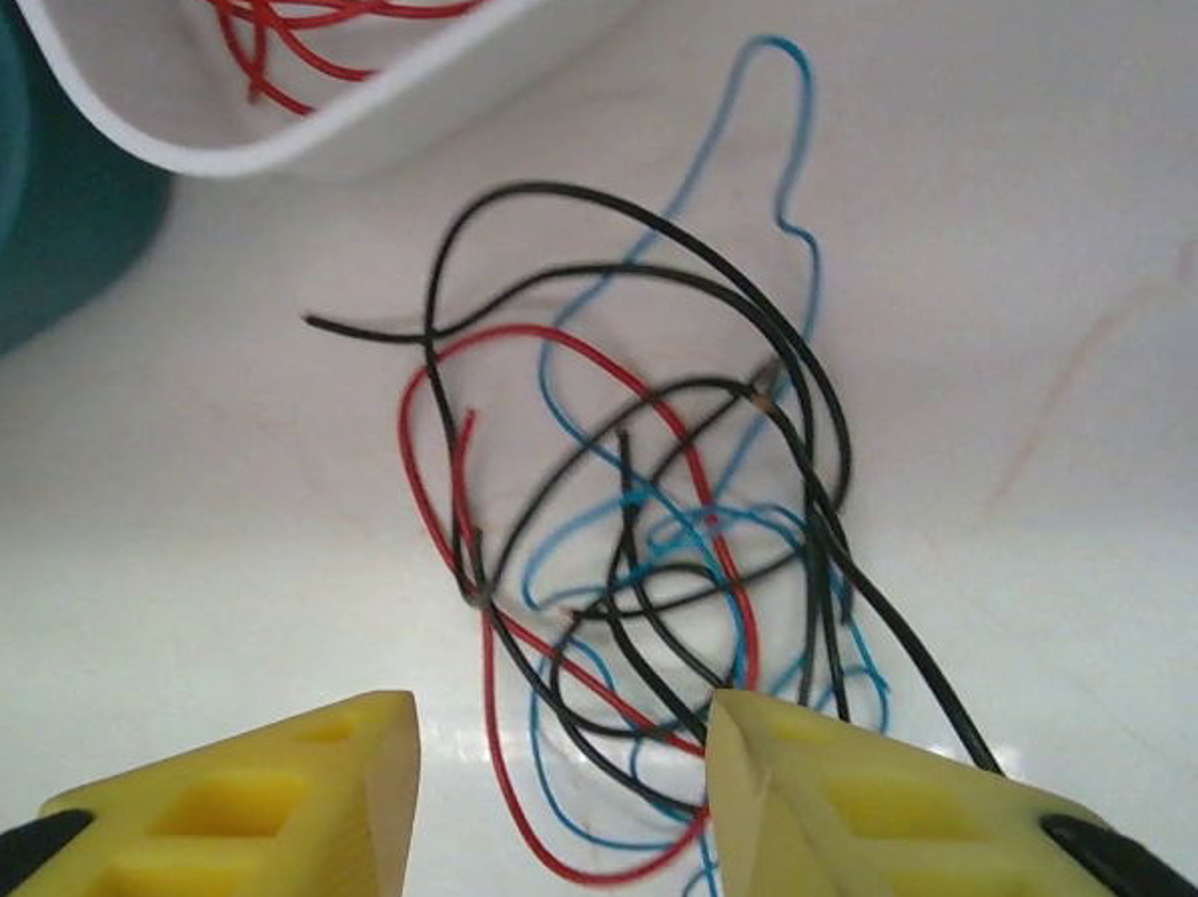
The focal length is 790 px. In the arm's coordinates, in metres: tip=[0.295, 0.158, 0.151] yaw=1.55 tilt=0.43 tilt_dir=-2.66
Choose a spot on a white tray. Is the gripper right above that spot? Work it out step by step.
White tray: at (317, 141)
Where the gripper would land: (663, 523)
Error right in the picture ≈ -0.071 m
Error up in the picture ≈ 0.093 m
Picture right, in the arm's axes = (cos(yaw), sin(yaw)) = (cos(1.55), sin(1.55)) = (0.021, 1.000)
Picture up, in the arm's axes = (-sin(yaw), cos(yaw)) = (-1.000, 0.021)
Move = error right * picture right + error up * picture up = -0.071 * (0.021, 1.000) + 0.093 * (-1.000, 0.021) = (-0.094, -0.069) m
Target = tip + move = (0.295, 0.158) + (-0.094, -0.069) = (0.201, 0.089) m
Length of the move = sqrt((-0.094)^2 + (-0.069)^2) = 0.117 m
Lined up (within 0.02 m)? 0.117 >= 0.02, so no
